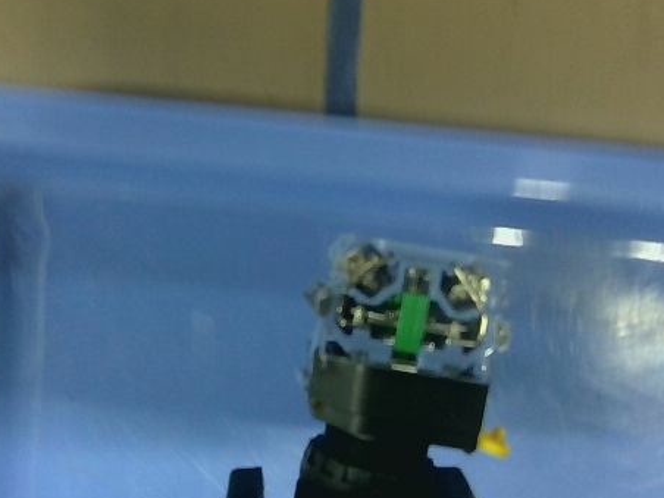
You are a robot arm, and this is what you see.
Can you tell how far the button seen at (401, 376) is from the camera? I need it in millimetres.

127

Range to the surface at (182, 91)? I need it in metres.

0.22

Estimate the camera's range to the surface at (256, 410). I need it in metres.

0.22

